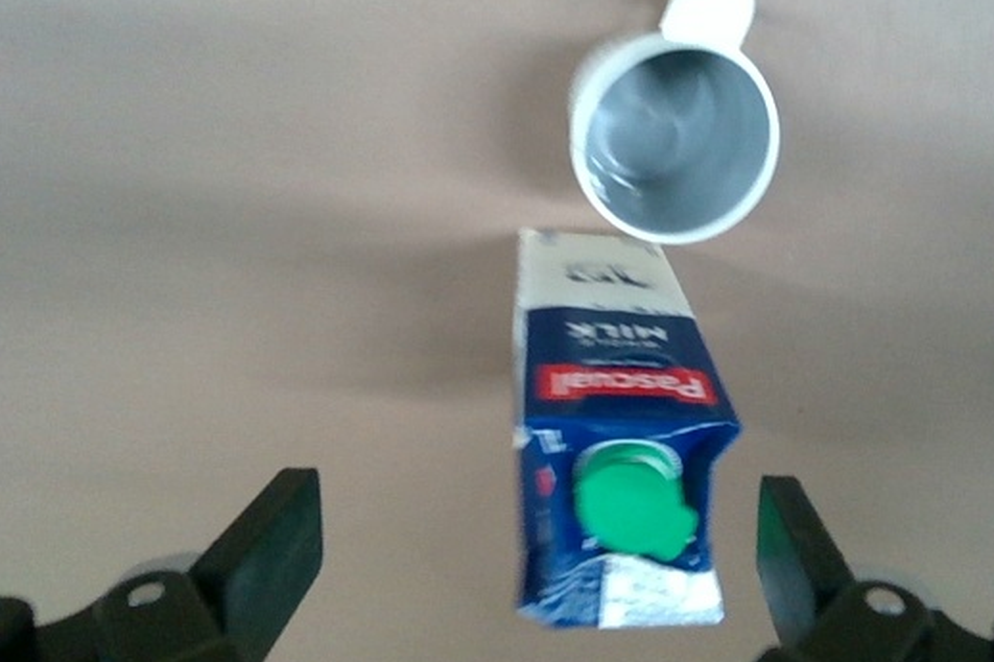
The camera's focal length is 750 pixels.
Give your best guess for how wide the cup is. Roughly is fine.
Answer:
About 8 centimetres, judging by the image.
For a 2 centimetres opening, is the round green cap narrow enough? Write 1 for yes and 0 for no.
Answer:
0
Can you see whether the round green cap or the cup is farther from the camera?
Answer:
The cup is deeper.
